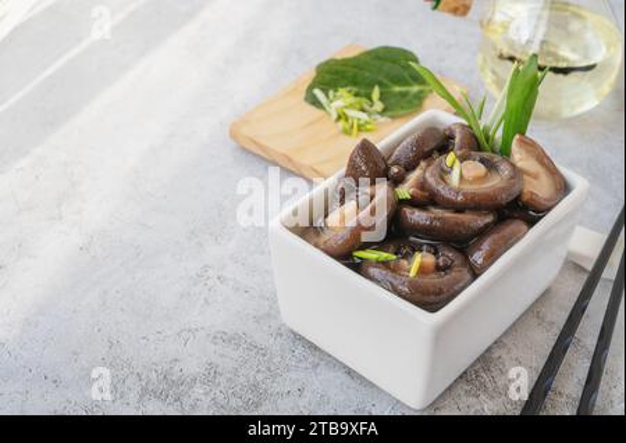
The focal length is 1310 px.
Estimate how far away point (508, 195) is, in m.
0.560
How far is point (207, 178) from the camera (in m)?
0.701
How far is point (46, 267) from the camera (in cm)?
64.3
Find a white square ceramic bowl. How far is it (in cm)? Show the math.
Pixel: (404, 325)
Endpoints: (287, 322), (559, 267)
Size in the image = sqrt((559 - 287)**2 + (322 - 267)**2) = 278 px
True size ~ 11.9 cm
Depth = focal length * true size / size in the image = 1310 * 11.9 / 278 = 56.1 cm
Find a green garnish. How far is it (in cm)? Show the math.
Pixel: (502, 110)
Endpoints: (441, 97), (534, 104)
Size in the image = sqrt((534 - 441)**2 + (104 - 97)**2) = 93 px
True size ~ 4.2 cm
Depth = focal length * true size / size in the image = 1310 * 4.2 / 93 = 59.2 cm
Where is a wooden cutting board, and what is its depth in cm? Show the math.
Pixel: (312, 128)
Endpoints: (234, 139), (459, 95)
Size in the image = sqrt((459 - 234)**2 + (139 - 95)**2) = 229 px
True size ~ 12.5 cm
Depth = focal length * true size / size in the image = 1310 * 12.5 / 229 = 71.5 cm
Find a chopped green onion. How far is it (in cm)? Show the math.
Pixel: (352, 109)
Endpoints: (313, 93), (384, 120)
Size in the image = sqrt((384 - 313)**2 + (120 - 93)**2) = 76 px
True size ~ 4.2 cm
Depth = focal length * true size / size in the image = 1310 * 4.2 / 76 = 72.4 cm
